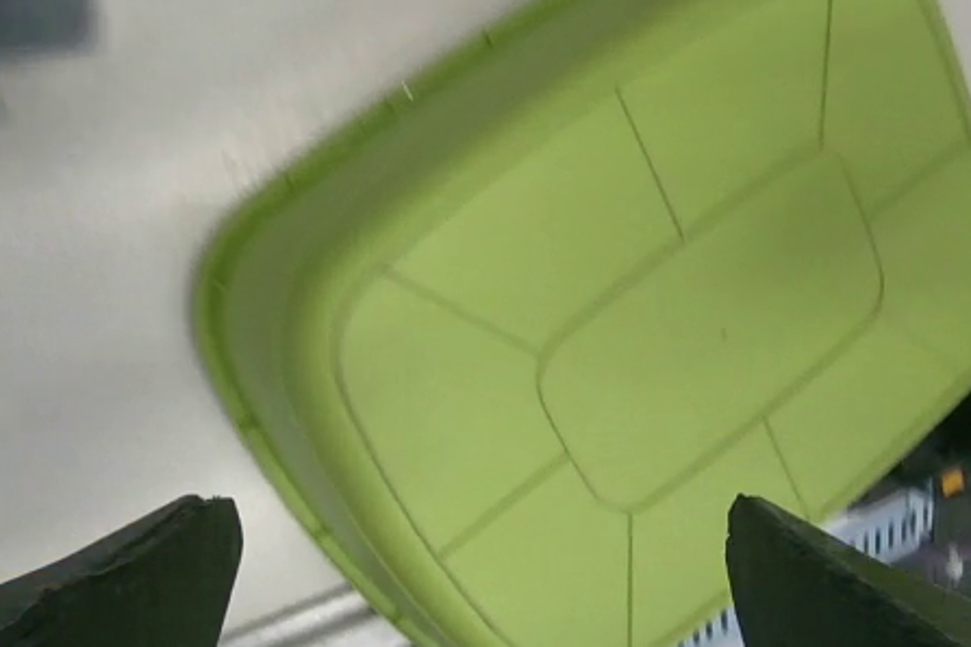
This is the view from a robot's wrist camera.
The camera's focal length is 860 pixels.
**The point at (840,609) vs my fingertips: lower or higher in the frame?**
lower

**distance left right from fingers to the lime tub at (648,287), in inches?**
2.5 in to the right

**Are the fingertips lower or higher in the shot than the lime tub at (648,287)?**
lower

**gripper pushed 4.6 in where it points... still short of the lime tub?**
yes

